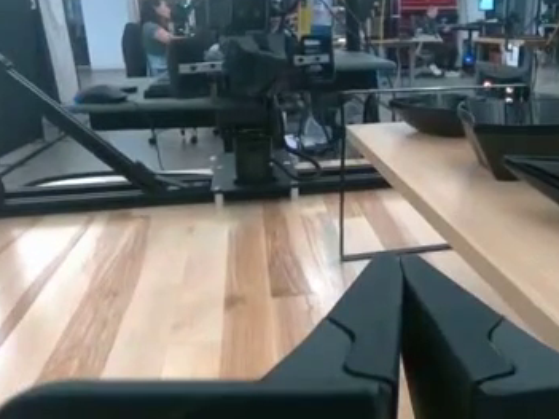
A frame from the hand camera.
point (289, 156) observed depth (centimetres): 81.0
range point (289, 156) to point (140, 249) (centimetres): 28.6
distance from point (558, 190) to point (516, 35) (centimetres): 412.0
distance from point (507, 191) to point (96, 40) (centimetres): 392.3
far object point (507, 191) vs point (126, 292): point (126, 292)
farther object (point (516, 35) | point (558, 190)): point (516, 35)
